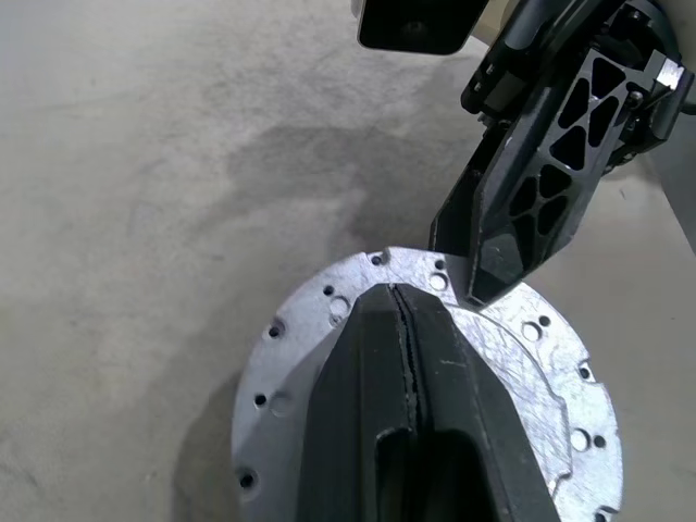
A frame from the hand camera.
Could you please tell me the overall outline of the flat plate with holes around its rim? The plate is round, like a disc.
What's the depth to the silver-grey lid at (317, 327)? Tell me briefly. I'd say 4.1 in.
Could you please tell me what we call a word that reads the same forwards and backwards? A palindrome
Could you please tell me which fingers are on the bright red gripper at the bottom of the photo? The gripper at the bottom of the photo is actually black, not bright red, and its two jaws are visible close together.
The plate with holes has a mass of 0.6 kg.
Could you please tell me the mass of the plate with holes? 0.6 kg
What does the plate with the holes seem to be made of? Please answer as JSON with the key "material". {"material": "metal"}
